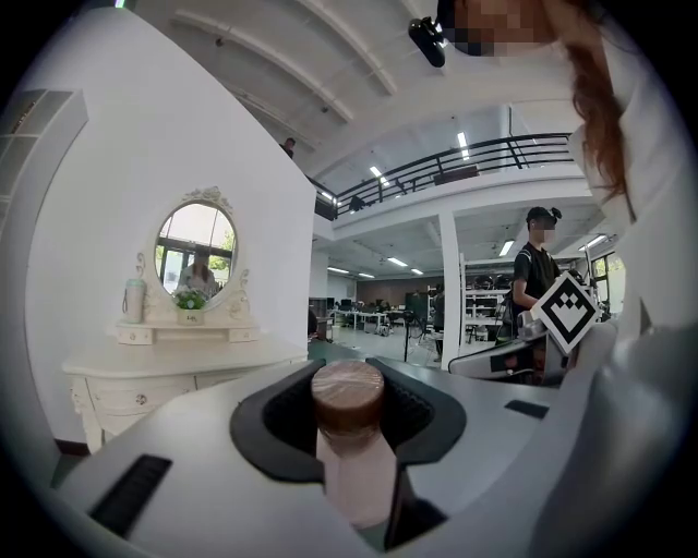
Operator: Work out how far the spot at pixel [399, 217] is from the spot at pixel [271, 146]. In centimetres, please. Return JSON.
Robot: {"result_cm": 228.7}
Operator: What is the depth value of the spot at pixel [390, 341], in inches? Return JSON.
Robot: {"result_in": 175.6}
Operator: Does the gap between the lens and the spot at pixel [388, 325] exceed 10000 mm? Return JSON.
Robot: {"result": false}
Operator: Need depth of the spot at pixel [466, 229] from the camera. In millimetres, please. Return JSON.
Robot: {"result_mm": 2887}
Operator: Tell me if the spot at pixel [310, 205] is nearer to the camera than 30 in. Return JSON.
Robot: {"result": false}
